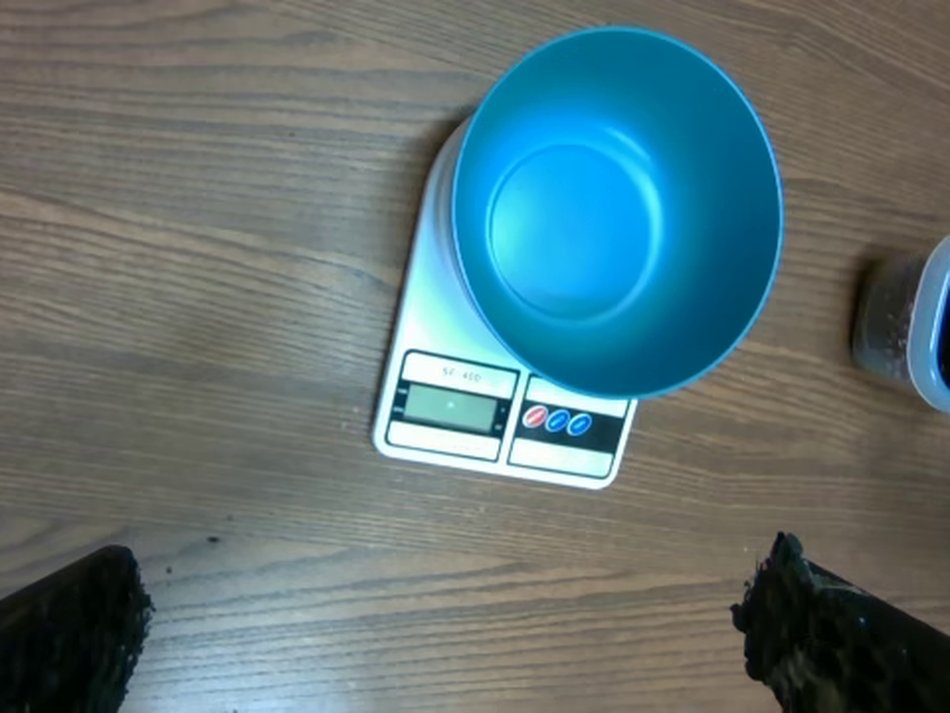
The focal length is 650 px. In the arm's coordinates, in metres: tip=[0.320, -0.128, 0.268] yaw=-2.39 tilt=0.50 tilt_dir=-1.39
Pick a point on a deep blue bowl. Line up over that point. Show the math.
Deep blue bowl: at (620, 206)
Where the gripper would land: (318, 399)
Offset right in the image ≈ 0.165 m
Offset up in the image ≈ 0.109 m
Image right, in the arm's axes = (cos(yaw), sin(yaw)) = (cos(-2.39), sin(-2.39)) = (-0.731, -0.683)
Image up, in the arm's axes = (-sin(yaw), cos(yaw)) = (0.683, -0.731)
Move = offset right × image right + offset up × image up = 0.165 × (-0.731, -0.683) + 0.109 × (0.683, -0.731) = (-0.046, -0.192) m
New position = tip + move = (0.320, -0.128) + (-0.046, -0.192) = (0.274, -0.320) m
Distance to move = √((-0.046)² + (-0.192)²) = 0.197 m
Already lined up (within 0.02 m)? 0.197 ≥ 0.02, so no
